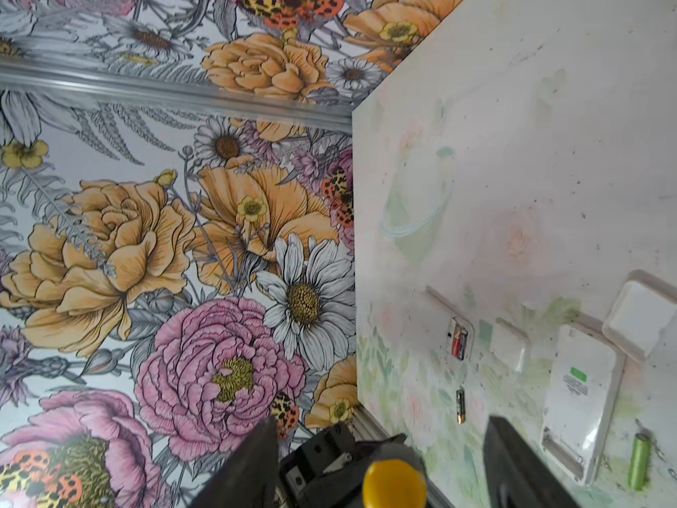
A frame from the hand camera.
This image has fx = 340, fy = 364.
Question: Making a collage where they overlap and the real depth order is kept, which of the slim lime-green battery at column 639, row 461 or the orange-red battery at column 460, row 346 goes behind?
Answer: The orange-red battery

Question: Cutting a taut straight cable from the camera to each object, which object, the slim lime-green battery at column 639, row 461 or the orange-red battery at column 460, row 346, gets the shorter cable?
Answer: The slim lime-green battery

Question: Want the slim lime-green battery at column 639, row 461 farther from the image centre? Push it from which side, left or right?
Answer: Left

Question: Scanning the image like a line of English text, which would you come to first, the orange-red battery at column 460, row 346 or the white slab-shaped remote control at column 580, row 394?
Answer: The orange-red battery

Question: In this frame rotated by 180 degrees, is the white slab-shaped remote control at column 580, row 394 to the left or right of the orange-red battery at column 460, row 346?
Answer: Left

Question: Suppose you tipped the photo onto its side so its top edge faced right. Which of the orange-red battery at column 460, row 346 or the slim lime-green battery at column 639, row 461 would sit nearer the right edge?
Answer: The orange-red battery

